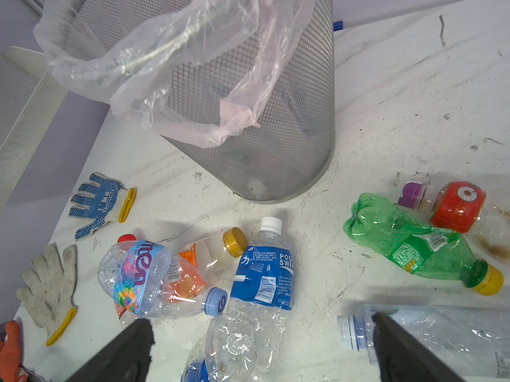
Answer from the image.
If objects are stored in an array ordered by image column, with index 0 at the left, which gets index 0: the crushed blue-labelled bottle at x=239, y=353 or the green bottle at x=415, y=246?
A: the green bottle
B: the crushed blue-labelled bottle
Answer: B
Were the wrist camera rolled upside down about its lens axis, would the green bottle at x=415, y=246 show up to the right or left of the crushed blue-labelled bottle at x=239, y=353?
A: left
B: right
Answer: A
